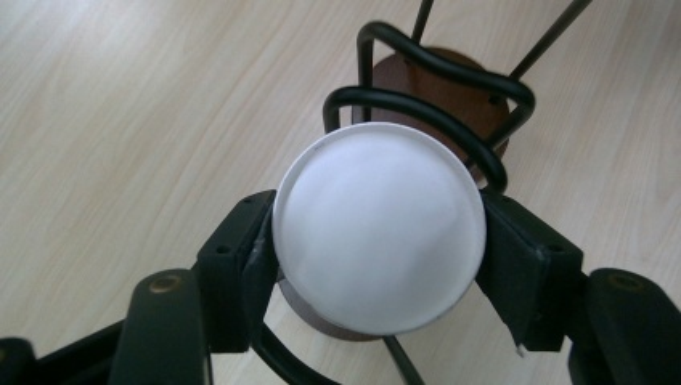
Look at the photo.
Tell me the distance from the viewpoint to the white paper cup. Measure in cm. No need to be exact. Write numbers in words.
Eight centimetres.
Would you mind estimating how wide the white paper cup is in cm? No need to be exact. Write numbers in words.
Five centimetres.
